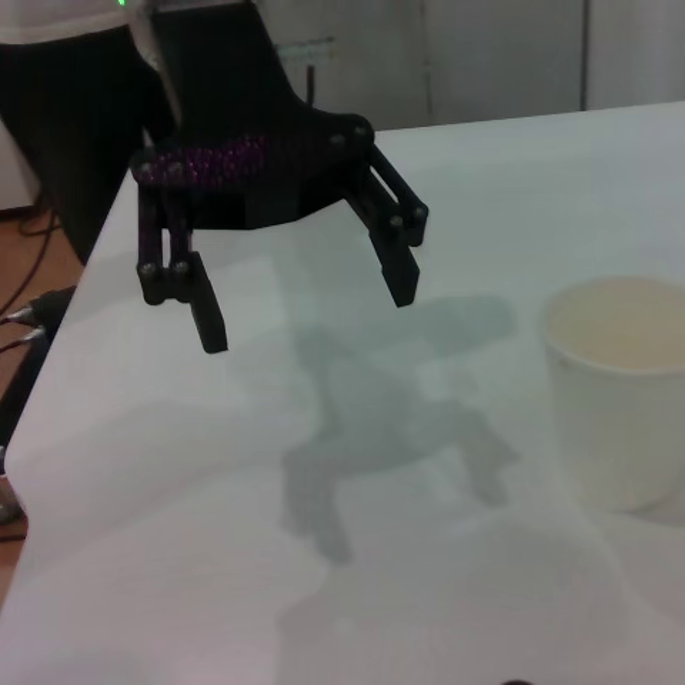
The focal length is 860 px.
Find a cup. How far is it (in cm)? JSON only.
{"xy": [635, 343], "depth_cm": 36.8}
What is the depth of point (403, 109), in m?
1.741
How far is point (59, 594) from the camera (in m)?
0.348
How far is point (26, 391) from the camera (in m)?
1.560
